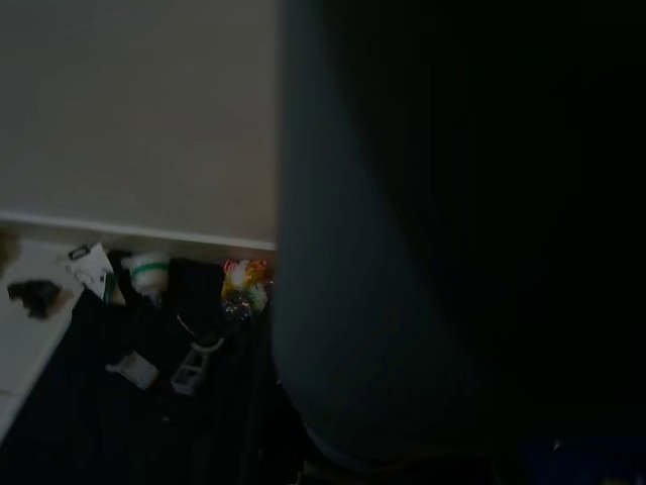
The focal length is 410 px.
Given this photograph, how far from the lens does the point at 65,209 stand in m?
0.879

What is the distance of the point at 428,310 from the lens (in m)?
0.090

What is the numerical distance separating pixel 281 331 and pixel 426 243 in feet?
0.129

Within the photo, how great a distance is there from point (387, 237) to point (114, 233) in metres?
0.940

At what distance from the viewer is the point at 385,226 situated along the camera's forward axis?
8.7cm

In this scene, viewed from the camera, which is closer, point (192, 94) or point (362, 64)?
point (362, 64)

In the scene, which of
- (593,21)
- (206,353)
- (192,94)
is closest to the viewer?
(593,21)

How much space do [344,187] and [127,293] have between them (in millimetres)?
917

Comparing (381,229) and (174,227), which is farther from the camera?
(174,227)

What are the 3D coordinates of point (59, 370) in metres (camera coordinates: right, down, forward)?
(-0.540, 0.264, 0.824)

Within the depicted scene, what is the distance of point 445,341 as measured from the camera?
93 mm

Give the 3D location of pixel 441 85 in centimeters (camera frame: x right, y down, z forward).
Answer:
(2.3, -3.1, 8.3)

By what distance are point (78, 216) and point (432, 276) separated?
3.241 ft

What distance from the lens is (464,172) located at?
0.087 m

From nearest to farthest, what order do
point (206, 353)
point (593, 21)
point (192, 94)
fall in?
1. point (593, 21)
2. point (192, 94)
3. point (206, 353)

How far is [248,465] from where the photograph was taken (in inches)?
2.90

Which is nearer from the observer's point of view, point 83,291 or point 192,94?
point 192,94

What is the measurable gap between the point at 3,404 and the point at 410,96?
3.374 ft

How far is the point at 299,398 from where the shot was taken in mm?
76

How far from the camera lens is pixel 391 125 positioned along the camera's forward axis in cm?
8.6

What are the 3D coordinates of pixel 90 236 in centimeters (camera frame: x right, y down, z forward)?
(-53.7, -0.7, 93.1)

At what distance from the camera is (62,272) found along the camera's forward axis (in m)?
0.951

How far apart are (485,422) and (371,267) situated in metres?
0.047
